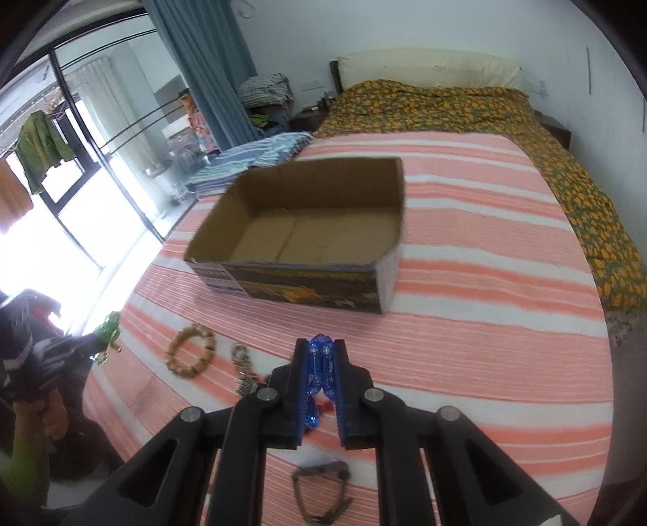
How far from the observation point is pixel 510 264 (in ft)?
0.84

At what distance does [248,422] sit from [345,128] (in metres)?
1.81

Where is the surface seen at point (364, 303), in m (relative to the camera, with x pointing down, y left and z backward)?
(0.025, -0.050, -0.267)

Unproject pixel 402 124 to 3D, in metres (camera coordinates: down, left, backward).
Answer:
(-1.008, -0.547, -1.314)

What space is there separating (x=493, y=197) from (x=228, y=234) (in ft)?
1.52

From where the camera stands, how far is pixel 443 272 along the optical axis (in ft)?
0.92

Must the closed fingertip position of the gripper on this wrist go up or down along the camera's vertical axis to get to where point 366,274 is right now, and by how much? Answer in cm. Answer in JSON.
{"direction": "up", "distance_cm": 4.1}

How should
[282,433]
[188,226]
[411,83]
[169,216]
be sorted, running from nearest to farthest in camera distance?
1. [282,433]
2. [188,226]
3. [411,83]
4. [169,216]

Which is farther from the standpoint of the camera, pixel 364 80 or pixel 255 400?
pixel 364 80

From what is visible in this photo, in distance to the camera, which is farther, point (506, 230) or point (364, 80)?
point (364, 80)

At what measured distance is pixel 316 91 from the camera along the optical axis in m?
1.97

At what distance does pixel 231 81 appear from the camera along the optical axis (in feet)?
5.49

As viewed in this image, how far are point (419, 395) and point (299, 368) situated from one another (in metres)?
0.18

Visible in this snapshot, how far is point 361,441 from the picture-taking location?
6.1 centimetres

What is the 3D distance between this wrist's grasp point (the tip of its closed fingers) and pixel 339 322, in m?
0.16

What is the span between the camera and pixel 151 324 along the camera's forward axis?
37.7 centimetres

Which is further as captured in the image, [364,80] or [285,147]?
[364,80]

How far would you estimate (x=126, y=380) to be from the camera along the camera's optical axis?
31.1 cm

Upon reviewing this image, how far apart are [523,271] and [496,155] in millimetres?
353

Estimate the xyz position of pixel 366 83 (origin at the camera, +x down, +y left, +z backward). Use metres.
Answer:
(-1.569, -0.380, -1.499)

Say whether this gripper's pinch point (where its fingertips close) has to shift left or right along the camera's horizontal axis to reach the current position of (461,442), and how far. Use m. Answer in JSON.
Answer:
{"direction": "right", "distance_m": 0.037}

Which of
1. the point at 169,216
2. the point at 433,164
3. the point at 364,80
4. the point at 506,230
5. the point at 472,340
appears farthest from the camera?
the point at 169,216

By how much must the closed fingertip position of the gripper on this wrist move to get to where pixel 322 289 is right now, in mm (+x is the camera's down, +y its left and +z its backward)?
(-27, -3, -137)

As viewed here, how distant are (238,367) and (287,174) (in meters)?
0.30

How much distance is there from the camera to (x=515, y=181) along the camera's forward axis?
1.130ft

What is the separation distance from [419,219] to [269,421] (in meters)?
0.35

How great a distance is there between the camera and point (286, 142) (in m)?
0.60
